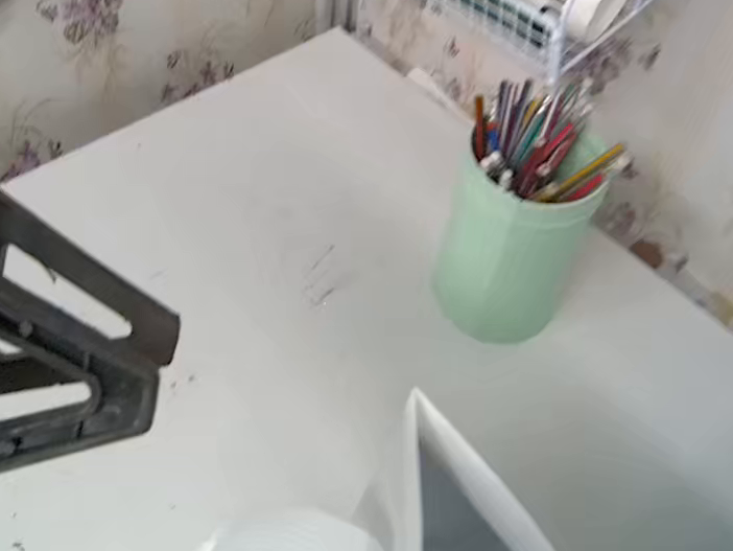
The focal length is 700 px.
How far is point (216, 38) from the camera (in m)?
0.836
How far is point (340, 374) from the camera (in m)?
0.573
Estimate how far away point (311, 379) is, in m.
0.571
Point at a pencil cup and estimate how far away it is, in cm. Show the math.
Location: (510, 246)
Endpoints: (443, 237), (569, 270)
Size in pixels = sqrt((569 - 443)^2 + (270 - 237)^2) = 130 px
True size ≈ 9.6 cm
Distance = focal length * true size / size in pixels = 700 * 9.6 / 130 = 51.7 cm
